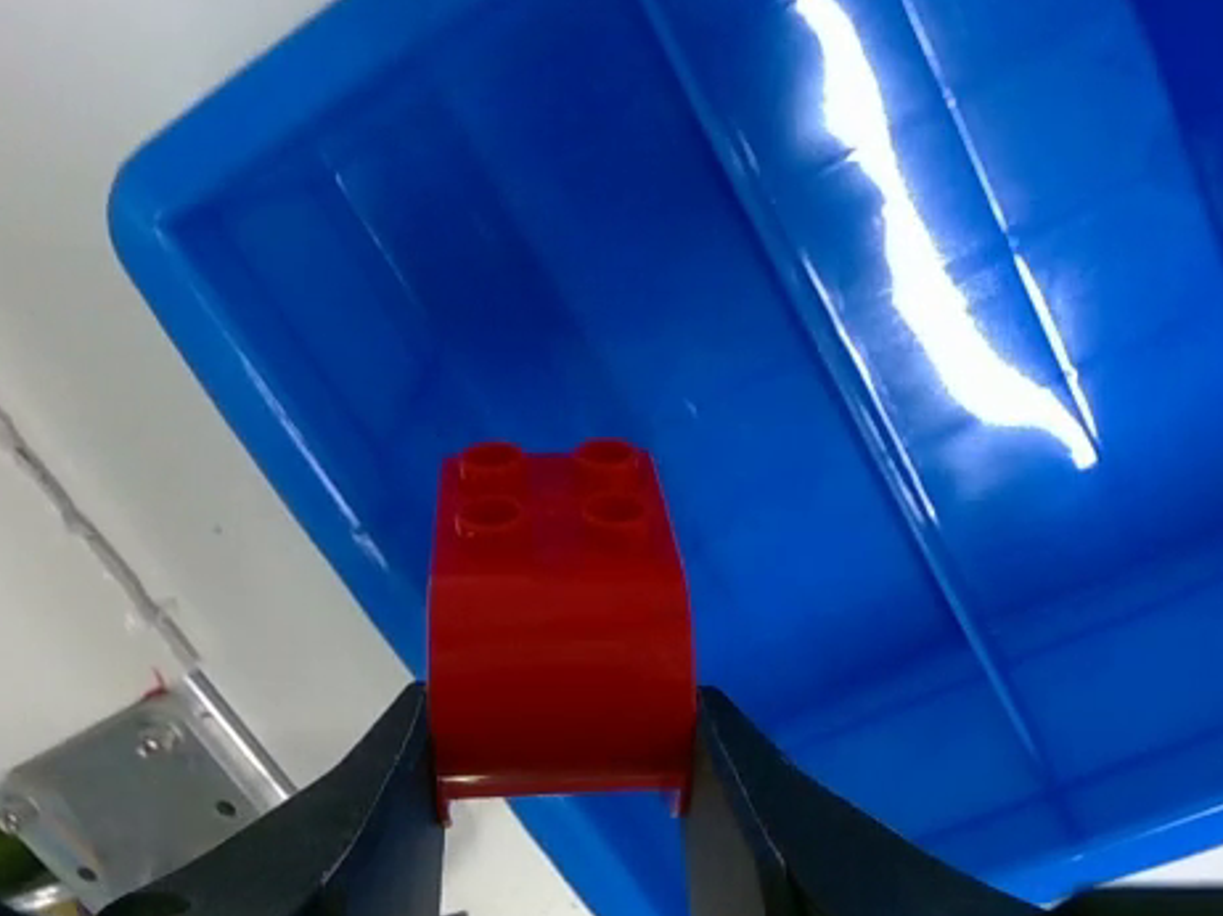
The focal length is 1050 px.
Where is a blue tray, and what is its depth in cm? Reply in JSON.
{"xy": [972, 236], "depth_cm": 22.4}
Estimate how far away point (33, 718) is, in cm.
31.1
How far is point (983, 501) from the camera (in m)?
0.249
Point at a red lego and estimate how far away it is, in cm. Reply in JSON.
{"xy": [559, 636], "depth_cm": 12.6}
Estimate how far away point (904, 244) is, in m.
0.227
